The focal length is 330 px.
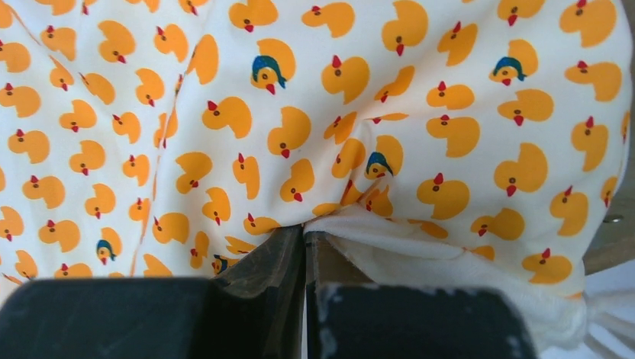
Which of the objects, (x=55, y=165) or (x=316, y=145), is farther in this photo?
(x=55, y=165)

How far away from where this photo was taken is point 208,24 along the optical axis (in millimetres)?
125

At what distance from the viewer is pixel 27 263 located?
0.561 ft

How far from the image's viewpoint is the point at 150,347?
0.096 ft

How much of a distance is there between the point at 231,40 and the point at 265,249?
3.11 inches

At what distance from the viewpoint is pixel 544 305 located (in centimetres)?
12.0

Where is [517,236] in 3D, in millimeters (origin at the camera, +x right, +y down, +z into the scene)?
(74, 21, 121)

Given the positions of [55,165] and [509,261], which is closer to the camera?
[509,261]

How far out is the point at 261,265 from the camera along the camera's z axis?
0.09 m

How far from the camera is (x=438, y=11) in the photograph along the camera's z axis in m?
0.12

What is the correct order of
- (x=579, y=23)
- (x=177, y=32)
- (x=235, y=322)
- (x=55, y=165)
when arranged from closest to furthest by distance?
(x=235, y=322)
(x=579, y=23)
(x=177, y=32)
(x=55, y=165)

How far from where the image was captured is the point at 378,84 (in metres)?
0.13

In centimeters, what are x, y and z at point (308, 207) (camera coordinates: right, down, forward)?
(-0.3, 1.1, 12.9)

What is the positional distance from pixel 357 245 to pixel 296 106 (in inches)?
2.29

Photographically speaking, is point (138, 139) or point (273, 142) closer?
point (273, 142)

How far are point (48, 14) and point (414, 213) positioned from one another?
0.19 m

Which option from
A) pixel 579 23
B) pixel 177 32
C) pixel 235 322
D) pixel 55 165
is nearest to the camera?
pixel 235 322

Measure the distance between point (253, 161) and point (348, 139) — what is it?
0.04 m

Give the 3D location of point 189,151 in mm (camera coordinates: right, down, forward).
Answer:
(-52, -11, 134)

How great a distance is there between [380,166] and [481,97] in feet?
0.15

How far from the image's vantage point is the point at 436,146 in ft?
0.40

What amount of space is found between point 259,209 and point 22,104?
0.450 feet

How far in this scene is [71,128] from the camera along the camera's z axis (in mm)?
162
